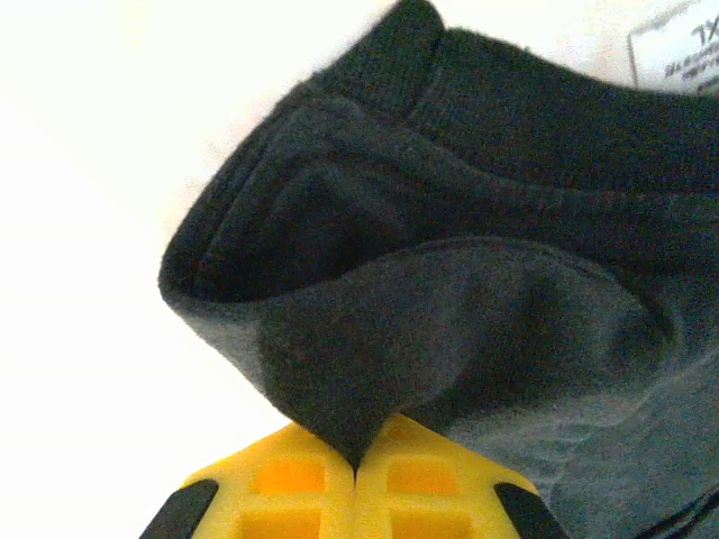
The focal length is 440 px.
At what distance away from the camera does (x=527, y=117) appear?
0.283 ft

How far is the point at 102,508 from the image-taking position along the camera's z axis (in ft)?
0.36

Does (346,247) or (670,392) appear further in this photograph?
(670,392)

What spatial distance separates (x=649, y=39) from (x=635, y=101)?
0.036 ft

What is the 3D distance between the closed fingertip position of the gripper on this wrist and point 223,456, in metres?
0.04

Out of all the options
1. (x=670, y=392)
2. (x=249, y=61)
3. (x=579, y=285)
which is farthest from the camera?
(x=670, y=392)

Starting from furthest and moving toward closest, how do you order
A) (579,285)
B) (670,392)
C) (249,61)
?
1. (670,392)
2. (579,285)
3. (249,61)

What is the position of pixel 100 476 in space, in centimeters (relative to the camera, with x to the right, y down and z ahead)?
(-6.1, 4.9, 10.6)

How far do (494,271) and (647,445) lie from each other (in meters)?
0.09

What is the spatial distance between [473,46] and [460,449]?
71mm

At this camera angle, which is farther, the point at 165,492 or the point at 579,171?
the point at 165,492

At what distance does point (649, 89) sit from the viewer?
89 millimetres

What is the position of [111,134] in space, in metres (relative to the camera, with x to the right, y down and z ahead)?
(-0.042, -0.025, 0.077)

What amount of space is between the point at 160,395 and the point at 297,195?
5.7cm

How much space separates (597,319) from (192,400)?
9.5 cm

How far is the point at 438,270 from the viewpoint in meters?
0.09

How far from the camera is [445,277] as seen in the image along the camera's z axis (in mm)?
91

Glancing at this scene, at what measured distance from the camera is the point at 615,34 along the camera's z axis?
0.08 m

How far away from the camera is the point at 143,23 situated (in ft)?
0.23

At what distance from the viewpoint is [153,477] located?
0.11m

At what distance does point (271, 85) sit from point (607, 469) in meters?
0.15

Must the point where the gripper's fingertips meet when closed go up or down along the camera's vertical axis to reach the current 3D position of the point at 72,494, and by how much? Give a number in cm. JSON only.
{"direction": "down", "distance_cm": 2.0}

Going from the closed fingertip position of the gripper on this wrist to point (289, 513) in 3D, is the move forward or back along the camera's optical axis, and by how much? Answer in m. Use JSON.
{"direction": "back", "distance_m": 0.035}

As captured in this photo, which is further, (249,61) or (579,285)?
(579,285)

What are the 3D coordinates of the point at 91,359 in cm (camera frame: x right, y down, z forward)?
(-5.6, 1.9, 9.4)

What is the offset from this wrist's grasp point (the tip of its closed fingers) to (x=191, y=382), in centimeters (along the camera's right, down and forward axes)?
(-3.7, -0.9, 0.7)

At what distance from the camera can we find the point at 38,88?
2.84 inches
